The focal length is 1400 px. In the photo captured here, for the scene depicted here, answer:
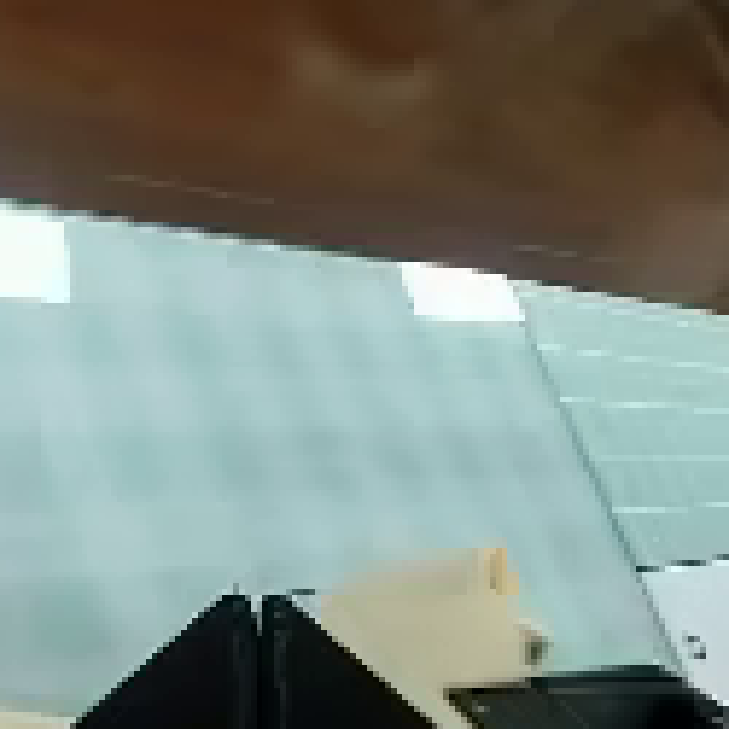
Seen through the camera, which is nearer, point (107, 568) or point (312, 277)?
point (107, 568)

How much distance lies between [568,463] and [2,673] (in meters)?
0.554

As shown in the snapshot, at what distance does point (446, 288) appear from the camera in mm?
1045

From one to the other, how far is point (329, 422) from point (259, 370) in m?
0.058

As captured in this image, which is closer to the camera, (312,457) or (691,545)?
(312,457)

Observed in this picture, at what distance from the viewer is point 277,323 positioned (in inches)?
34.05

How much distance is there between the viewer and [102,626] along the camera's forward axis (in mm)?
641

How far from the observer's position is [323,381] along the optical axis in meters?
0.869

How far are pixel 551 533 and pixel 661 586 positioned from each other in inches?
5.15

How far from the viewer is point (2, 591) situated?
0.610 meters

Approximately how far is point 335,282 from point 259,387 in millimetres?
141

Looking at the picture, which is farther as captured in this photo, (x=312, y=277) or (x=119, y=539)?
(x=312, y=277)

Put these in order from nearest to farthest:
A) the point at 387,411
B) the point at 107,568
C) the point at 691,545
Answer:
the point at 107,568 < the point at 387,411 < the point at 691,545

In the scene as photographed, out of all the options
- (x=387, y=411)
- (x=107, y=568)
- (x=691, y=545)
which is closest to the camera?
(x=107, y=568)

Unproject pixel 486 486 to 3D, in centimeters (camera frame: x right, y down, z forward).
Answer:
(8.2, 8.3, 94.9)

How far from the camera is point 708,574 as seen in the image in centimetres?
112.5

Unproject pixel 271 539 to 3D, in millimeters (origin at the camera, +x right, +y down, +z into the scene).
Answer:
(-51, 95, 760)

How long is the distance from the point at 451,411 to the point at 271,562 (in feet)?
0.825

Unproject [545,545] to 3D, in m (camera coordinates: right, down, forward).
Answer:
(0.124, 0.124, 0.967)

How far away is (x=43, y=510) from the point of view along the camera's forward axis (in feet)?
2.134

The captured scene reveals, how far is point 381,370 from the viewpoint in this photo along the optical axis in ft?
3.037

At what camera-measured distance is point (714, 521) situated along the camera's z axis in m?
1.181

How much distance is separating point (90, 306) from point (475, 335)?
0.374 meters
